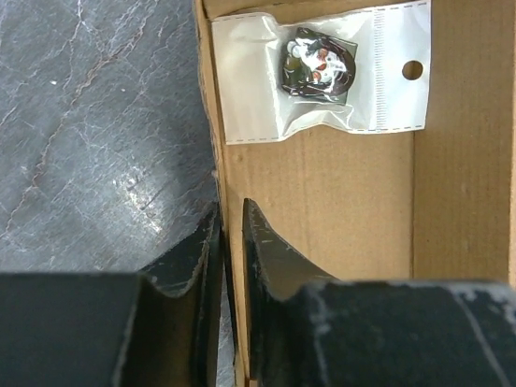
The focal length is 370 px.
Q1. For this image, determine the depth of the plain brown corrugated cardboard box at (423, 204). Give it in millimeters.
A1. 165

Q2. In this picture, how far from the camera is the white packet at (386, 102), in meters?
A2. 0.154

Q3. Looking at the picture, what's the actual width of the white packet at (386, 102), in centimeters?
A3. 4.4

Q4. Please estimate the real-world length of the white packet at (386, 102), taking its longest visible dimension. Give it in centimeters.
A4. 9.0

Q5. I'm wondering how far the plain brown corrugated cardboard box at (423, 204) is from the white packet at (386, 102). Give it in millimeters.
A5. 51

